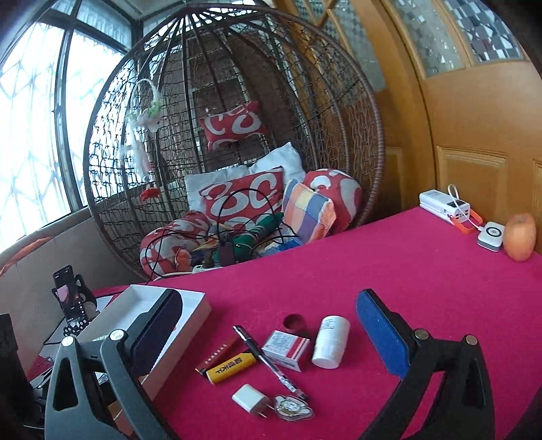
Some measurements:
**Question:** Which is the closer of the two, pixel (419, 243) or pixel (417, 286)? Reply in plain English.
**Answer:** The nearer one is pixel (417, 286).

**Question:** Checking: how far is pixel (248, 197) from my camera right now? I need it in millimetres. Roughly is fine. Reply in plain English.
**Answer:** Looks like 878 mm.

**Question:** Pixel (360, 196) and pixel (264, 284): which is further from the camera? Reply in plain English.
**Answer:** That would be pixel (360, 196).

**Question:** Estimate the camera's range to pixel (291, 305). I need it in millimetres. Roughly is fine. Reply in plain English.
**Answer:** The depth is 319 mm.

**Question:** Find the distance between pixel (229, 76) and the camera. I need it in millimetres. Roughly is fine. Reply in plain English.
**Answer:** That's 841 mm.

